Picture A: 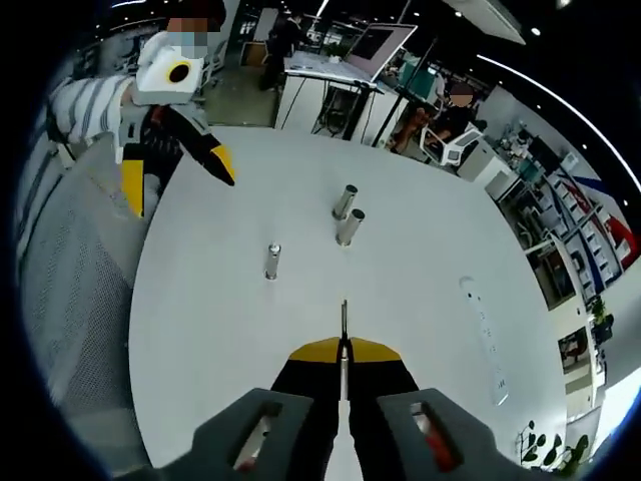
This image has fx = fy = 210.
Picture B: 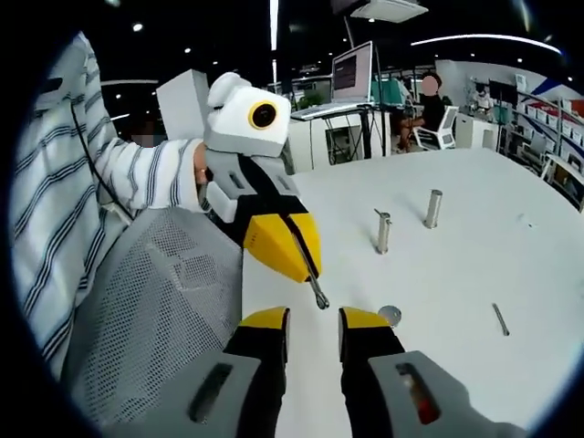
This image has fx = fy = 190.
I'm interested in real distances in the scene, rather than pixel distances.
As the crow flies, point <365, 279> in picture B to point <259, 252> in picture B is 16.5 cm.
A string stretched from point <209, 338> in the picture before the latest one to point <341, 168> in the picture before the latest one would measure 42.2 cm.
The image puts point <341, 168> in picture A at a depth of 46.5 cm.
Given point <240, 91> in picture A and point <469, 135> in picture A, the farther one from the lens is point <240, 91> in picture A.
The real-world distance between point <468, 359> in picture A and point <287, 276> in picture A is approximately 34.4 cm.
